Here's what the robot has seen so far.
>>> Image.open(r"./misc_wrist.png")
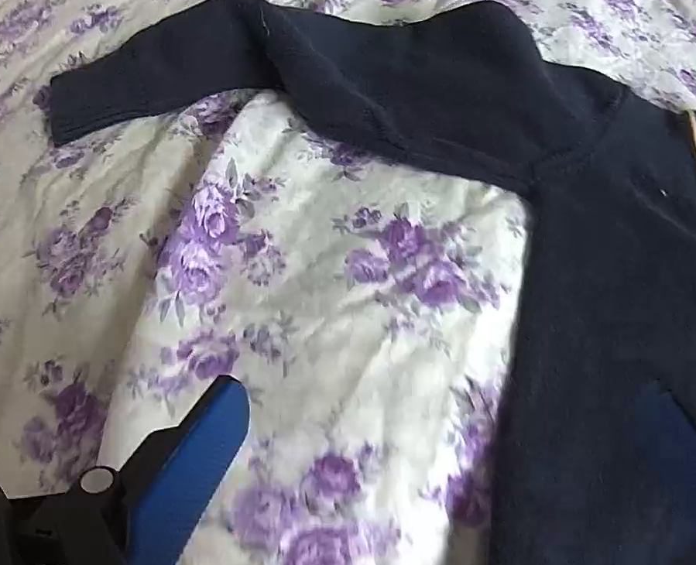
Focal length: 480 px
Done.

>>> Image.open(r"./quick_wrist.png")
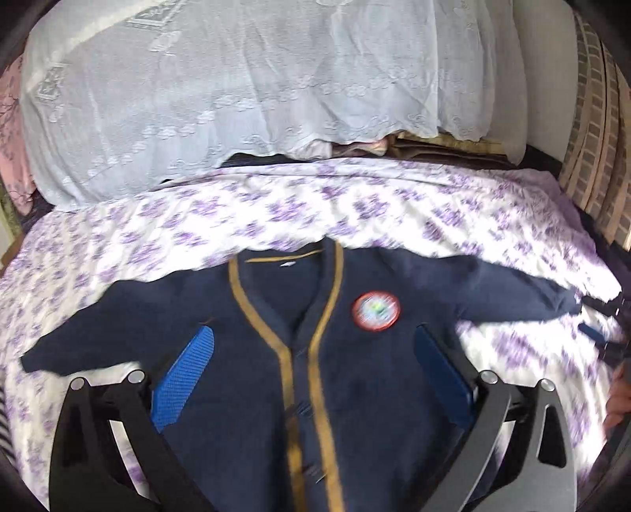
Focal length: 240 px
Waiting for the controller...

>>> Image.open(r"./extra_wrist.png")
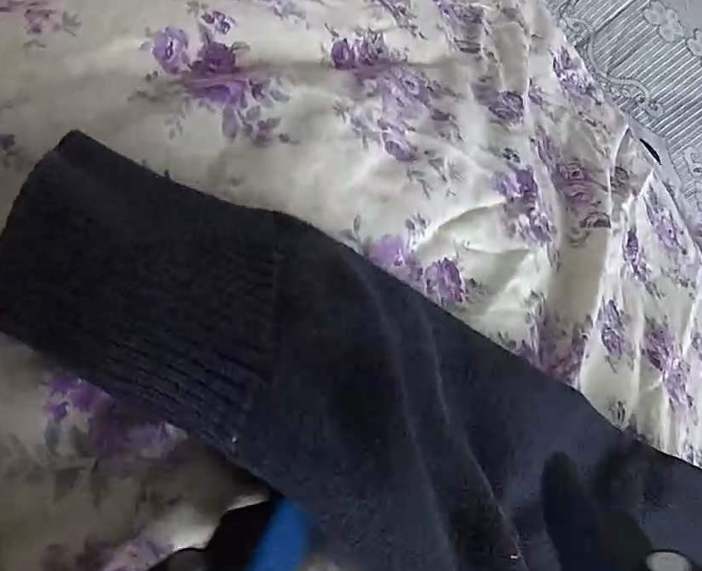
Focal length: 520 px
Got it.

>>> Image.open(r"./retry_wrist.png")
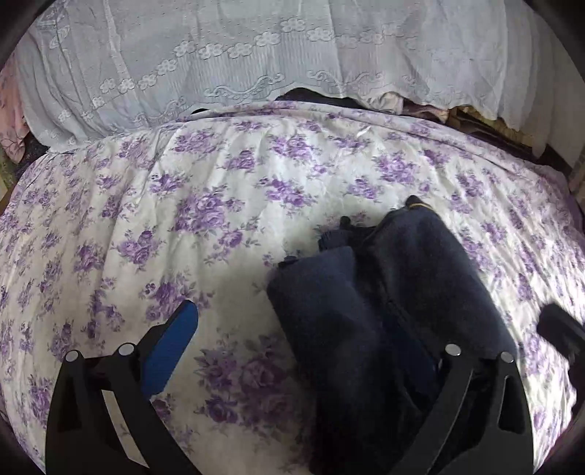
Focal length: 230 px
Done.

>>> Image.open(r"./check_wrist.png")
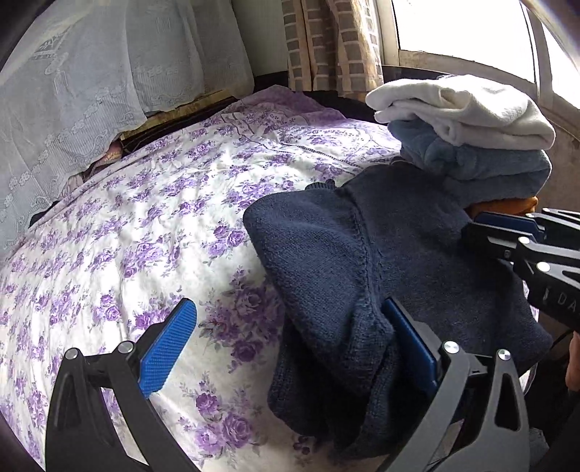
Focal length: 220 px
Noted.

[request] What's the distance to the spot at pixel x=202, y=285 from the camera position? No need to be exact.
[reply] 7 inches
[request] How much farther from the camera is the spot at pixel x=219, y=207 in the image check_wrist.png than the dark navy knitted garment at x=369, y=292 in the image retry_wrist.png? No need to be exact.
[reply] 5 inches
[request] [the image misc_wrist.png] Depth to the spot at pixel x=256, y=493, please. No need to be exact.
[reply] 5 inches
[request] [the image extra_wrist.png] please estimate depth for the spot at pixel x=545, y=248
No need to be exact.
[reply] 9 inches
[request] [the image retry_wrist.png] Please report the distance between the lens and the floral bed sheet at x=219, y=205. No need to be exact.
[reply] 9 inches
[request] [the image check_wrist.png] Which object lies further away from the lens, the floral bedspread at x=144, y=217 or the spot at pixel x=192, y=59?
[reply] the spot at pixel x=192, y=59
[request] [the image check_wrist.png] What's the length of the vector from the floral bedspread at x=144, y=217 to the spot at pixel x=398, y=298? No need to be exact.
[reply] 13 inches
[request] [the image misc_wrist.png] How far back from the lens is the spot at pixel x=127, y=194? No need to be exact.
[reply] 8 inches
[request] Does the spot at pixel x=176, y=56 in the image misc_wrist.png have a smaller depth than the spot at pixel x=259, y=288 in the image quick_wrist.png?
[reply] yes
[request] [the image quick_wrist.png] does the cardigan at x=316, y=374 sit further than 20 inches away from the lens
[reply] no
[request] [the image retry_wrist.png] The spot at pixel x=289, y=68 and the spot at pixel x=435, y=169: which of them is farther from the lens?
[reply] the spot at pixel x=289, y=68
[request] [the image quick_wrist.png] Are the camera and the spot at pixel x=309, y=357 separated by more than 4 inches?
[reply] yes
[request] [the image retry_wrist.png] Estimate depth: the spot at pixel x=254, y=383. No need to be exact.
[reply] 5 inches
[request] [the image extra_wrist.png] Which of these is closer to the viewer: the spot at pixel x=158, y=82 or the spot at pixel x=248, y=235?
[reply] the spot at pixel x=248, y=235
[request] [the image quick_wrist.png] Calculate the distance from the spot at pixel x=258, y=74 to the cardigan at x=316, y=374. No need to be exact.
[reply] 25 inches
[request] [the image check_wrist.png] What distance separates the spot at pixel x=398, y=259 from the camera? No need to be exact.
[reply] 5 inches
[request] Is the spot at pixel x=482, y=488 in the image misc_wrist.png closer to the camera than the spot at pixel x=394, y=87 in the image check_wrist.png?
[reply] yes
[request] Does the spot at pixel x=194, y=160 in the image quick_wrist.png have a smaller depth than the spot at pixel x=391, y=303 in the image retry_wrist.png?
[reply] no
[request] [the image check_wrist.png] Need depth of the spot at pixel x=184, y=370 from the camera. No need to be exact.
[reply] 5 inches
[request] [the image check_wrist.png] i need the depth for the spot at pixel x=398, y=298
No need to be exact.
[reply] 4 inches
